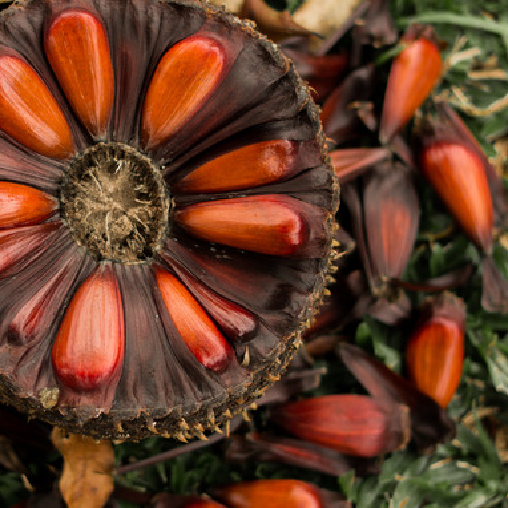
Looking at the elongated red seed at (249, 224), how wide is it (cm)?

1.8 centimeters

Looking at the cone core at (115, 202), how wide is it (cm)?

3.8 centimeters

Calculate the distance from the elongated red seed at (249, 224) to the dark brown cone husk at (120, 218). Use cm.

4.5 centimeters

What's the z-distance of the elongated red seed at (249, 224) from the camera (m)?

0.397 meters

